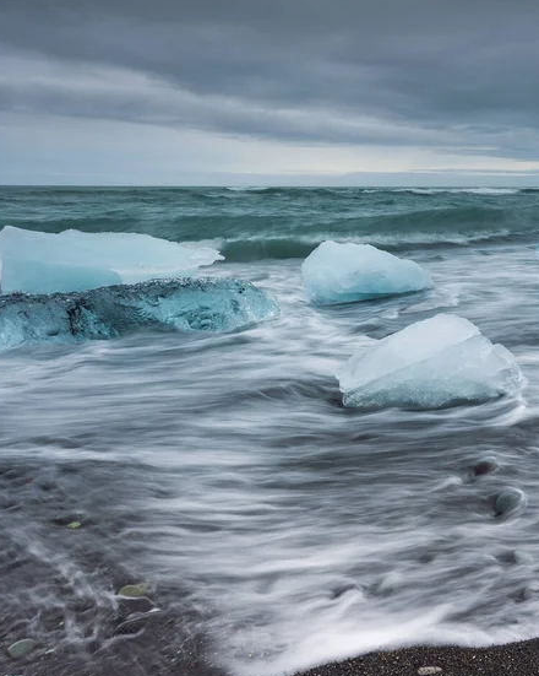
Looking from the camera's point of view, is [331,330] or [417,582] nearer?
[417,582]

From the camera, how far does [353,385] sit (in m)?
3.93

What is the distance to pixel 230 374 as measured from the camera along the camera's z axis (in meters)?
4.84

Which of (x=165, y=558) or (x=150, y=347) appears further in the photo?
(x=150, y=347)

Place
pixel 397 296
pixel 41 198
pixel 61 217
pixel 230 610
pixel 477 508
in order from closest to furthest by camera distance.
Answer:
pixel 230 610 → pixel 477 508 → pixel 397 296 → pixel 61 217 → pixel 41 198

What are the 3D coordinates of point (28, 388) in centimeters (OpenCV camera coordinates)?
(-173, 36, 453)

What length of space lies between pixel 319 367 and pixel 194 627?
3.18 metres

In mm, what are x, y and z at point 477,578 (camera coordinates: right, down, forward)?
(691, 799, 2115)

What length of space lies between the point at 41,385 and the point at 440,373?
9.22 ft

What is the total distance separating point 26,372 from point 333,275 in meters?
3.78

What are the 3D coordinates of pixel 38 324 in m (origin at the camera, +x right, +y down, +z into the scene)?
(-2.03, -0.12, 5.56)

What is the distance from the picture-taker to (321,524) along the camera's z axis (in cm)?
256

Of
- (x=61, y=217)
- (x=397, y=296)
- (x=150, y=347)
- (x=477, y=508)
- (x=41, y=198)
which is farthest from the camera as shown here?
(x=41, y=198)

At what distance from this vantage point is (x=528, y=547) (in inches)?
91.0

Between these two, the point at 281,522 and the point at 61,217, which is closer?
the point at 281,522

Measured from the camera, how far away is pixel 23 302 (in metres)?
5.51

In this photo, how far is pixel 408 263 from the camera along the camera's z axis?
25.6 feet

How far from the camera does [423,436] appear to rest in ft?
11.4

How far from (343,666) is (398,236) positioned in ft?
48.7

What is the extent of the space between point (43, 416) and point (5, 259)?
358cm

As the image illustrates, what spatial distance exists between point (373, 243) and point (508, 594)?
1306 centimetres

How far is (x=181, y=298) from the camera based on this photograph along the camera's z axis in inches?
239

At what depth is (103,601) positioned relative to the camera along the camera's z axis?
198 centimetres
